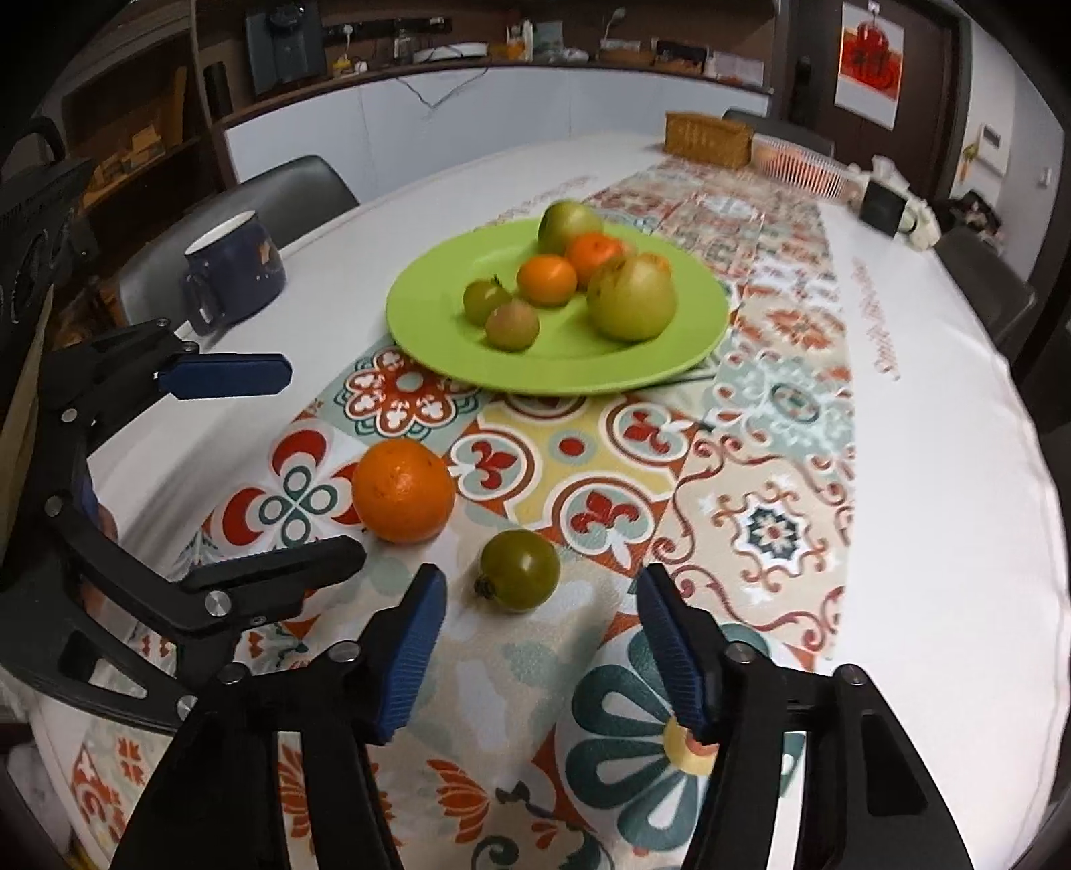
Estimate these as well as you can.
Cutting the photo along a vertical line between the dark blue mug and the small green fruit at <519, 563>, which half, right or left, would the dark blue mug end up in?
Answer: Left
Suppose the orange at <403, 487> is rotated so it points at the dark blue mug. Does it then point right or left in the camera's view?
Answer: Left
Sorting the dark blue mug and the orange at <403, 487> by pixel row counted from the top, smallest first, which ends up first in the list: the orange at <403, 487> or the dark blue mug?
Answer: The dark blue mug
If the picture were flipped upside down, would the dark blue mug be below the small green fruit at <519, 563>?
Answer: Yes
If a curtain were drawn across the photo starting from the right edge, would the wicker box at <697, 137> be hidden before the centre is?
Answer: Yes
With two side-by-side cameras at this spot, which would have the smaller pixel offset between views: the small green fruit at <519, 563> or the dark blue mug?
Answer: The dark blue mug
